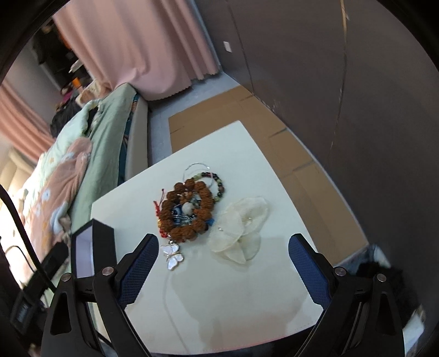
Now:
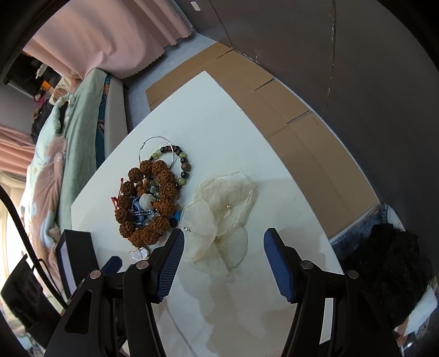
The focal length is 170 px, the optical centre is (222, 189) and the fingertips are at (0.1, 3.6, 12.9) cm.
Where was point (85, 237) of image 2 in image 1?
[109, 231]
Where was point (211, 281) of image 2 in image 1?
[230, 268]
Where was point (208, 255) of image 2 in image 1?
[234, 247]
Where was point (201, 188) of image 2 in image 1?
[233, 204]
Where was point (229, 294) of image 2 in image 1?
[244, 279]
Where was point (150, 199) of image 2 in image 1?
[191, 207]
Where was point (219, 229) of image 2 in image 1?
[242, 232]
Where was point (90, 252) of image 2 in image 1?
[110, 244]
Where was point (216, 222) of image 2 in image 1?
[243, 226]
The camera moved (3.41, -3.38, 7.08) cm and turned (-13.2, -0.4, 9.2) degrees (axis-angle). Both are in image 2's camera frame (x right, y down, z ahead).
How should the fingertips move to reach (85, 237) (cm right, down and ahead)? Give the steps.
Same point in image 1: (109, 231)
Lens distortion: too large to triangulate
Depth by eye ≈ 22.1 cm
Right of the camera ≈ -24.5 cm
Down from the camera ≈ 8.7 cm
Offset = (right, down, depth) − fingertips = (-24.5, 8.7, 22.1) − (0.1, 3.6, 12.9) = (-24.6, 5.1, 9.2) cm
Between the fingers? no
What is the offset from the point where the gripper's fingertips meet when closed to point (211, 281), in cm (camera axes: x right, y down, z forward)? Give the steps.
Same point in image 1: (230, 268)
Lens distortion: large, but it has little effect on this depth
Corrected for the turn = (230, 268) rotated by (13.2, 0.4, -9.2) degrees = (239, 222)
Disparity in y = 222 − 281 = -59 px
Pixels from centre = 222 − 189 = 33 px
Depth = (focal length × move down − pixels from centre × move ahead) / disparity = (170 × (-3.38) − 33 × 7.08) / (-59) = (-574.6 − 233.64) / (-59) = -808.24 / (-59) = 13.7 cm
Right of the camera ≈ -1.0 cm
Down from the camera ≈ 8.3 cm
Offset = (right, down, depth) − fingertips = (-1.0, 8.3, 13.7) − (0.1, 3.6, 12.9) = (-1.1, 4.7, 0.8) cm
Between the fingers? no
